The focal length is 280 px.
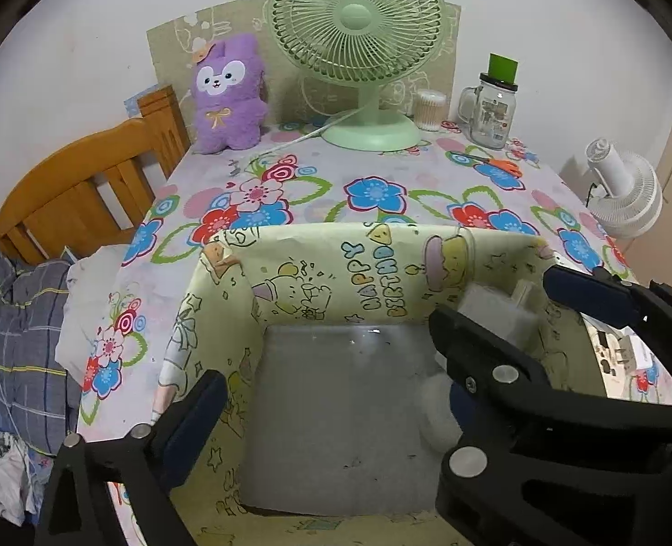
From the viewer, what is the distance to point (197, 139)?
0.429 metres

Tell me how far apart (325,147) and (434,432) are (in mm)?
418

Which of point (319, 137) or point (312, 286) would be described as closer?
point (312, 286)

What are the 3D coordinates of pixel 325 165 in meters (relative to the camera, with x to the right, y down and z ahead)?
(-0.014, -0.153, 0.379)

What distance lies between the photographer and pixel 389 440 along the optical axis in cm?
15.5

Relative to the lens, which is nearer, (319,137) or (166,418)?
(166,418)

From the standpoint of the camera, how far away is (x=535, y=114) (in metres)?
0.498

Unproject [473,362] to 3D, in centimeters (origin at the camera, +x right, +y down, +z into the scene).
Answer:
(4.0, 2.5, 7.1)

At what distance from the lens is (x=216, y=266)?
5.40 inches

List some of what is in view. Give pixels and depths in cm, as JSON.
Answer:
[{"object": "yellow box", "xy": [370, 267], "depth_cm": 15.7}]

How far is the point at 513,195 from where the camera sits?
1.112 ft

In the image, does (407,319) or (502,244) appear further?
(407,319)

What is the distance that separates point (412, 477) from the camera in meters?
0.137

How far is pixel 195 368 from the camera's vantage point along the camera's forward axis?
0.356 feet

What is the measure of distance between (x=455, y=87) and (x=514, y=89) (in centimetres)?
15.8

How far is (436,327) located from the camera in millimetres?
100

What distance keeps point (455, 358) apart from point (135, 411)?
239 millimetres

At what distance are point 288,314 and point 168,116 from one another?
1.644 ft
